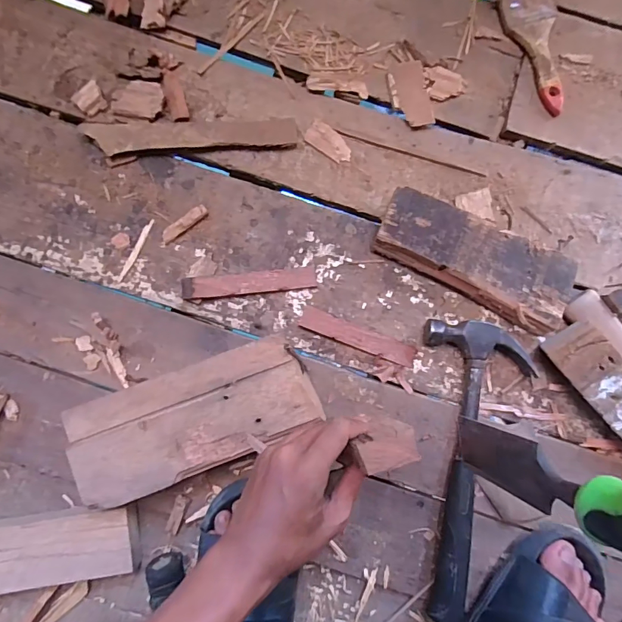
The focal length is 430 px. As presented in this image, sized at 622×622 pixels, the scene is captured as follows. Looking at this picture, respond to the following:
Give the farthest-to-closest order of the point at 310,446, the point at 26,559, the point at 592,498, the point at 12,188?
1. the point at 12,188
2. the point at 26,559
3. the point at 310,446
4. the point at 592,498

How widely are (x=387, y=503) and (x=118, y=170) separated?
0.494 metres

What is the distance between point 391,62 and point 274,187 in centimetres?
21.7

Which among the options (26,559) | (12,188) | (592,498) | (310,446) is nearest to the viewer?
(592,498)

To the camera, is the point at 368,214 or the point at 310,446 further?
the point at 368,214

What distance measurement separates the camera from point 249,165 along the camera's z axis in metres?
0.516

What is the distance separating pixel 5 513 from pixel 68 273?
0.271 metres

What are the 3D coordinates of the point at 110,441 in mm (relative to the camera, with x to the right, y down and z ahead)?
(-198, 129, 422)

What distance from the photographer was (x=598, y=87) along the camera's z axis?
1.763 feet

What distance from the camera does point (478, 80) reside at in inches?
21.10

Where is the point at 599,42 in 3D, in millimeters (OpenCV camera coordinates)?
(365, -340, 541)

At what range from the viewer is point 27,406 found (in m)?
0.476

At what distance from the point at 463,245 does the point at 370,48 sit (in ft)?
0.924

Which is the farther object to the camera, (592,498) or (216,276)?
(216,276)

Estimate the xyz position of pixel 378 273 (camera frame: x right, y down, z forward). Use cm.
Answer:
(8.0, -4.4, 50.4)

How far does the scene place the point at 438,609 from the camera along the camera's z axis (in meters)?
0.446

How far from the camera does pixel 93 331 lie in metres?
0.482

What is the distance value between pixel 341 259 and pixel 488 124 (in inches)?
10.00

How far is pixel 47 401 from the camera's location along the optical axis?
0.478m

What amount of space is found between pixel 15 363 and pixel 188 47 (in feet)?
1.419

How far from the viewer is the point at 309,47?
536mm

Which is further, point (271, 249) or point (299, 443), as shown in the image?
point (271, 249)

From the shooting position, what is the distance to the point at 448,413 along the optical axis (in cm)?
48.4
